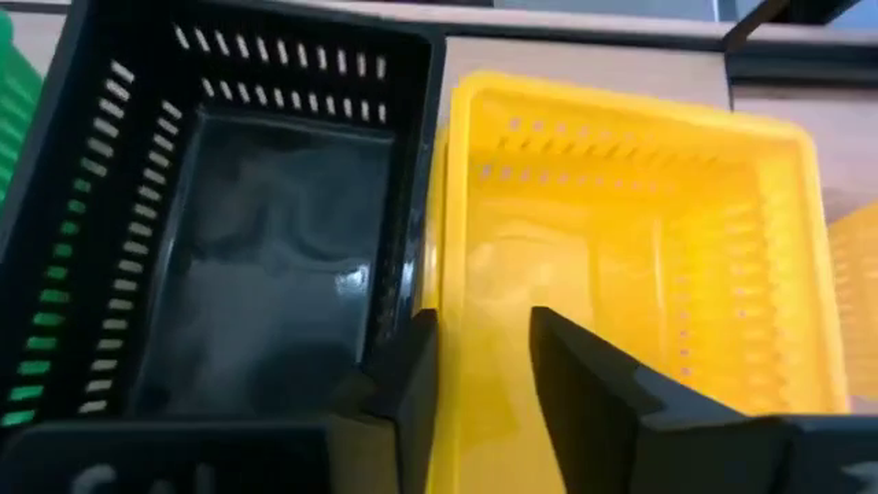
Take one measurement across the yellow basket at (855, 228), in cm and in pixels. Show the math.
True size ≈ 9.8 cm
Opposite edges: (853, 213), (853, 395)
Apparent size = 395 − 213 = 182 px
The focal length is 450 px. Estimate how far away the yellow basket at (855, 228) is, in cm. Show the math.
Distance from the camera = focal length × true size / apparent size = 450 × 9.8 / 182 = 24.2 cm
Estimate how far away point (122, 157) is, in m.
0.150
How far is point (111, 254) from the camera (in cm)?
14.9
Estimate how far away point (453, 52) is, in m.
0.214
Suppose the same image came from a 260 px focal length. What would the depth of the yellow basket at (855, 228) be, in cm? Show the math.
Distance from the camera = focal length × true size / apparent size = 260 × 9.8 / 182 = 14.0 cm
